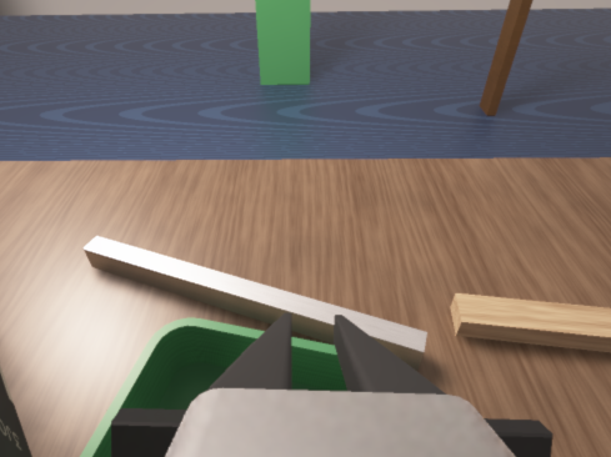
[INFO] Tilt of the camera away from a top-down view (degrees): 49°
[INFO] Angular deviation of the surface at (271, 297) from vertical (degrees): 89°
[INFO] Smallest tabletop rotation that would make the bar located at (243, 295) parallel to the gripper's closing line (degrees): 20°
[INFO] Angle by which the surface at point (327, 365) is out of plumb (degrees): 0°
